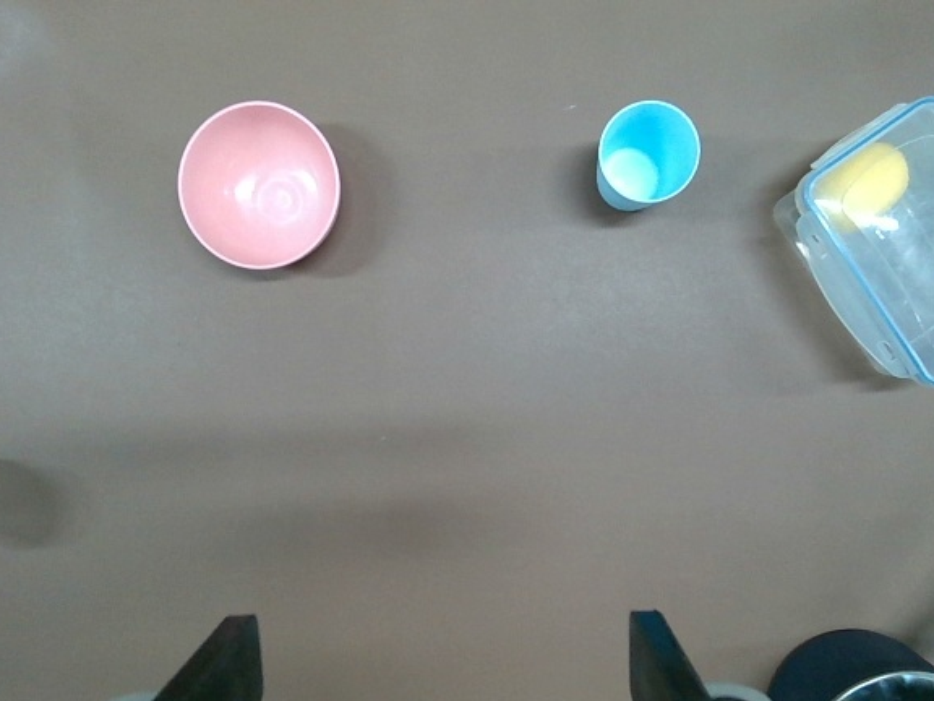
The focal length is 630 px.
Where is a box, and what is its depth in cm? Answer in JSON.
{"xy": [915, 236], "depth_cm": 50.0}
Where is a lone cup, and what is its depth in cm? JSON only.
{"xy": [647, 154], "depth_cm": 54.4}
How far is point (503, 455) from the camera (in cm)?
57.6
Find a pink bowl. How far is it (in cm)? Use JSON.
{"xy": [260, 182], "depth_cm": 55.2}
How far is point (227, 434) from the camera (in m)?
0.581
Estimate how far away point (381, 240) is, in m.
0.563
